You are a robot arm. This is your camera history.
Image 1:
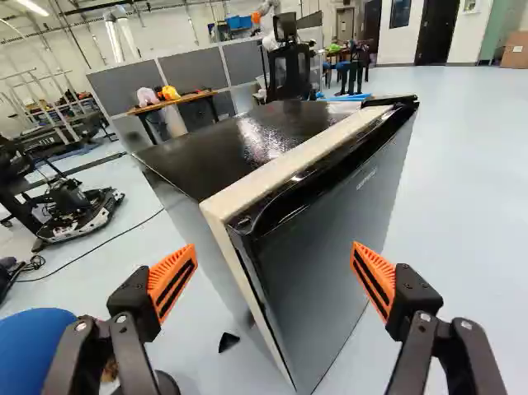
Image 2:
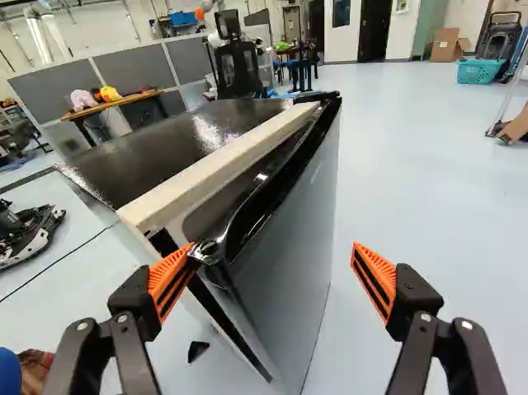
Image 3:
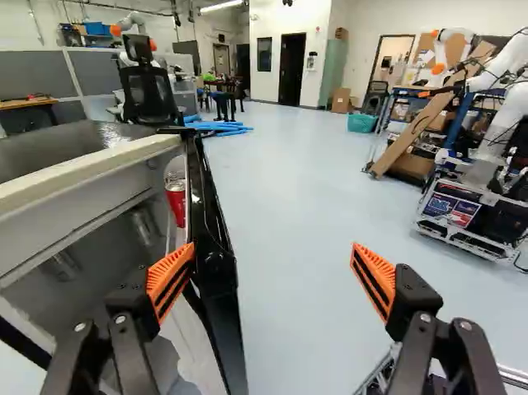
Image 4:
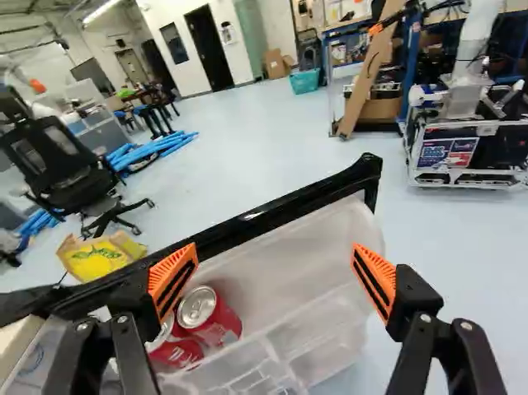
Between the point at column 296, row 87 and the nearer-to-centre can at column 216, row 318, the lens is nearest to the nearer-to-centre can at column 216, row 318.
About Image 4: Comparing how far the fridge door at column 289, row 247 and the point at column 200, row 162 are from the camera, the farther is the point at column 200, row 162.
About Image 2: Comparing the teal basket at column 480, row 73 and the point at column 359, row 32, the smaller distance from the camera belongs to the teal basket at column 480, row 73.
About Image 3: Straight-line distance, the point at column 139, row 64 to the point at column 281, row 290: 1.917 meters.
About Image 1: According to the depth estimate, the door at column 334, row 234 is 0.301 meters from the camera.
